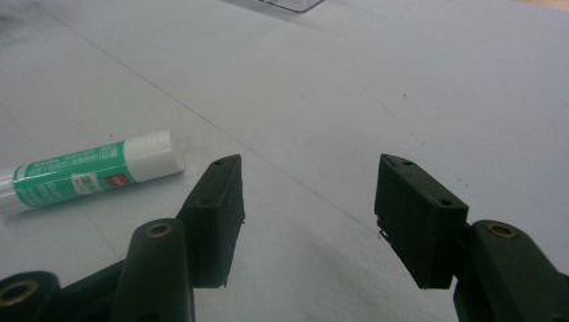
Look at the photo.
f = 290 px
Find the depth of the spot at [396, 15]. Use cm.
About 28.6 centimeters.
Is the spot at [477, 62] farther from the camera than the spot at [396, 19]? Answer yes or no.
No.
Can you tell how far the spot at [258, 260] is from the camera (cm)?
About 14.3 centimeters.
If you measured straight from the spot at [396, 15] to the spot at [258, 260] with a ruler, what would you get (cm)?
Estimated: 27.0 centimeters.
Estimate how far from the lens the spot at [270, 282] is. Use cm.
The spot at [270, 282] sits about 13.7 centimeters away.
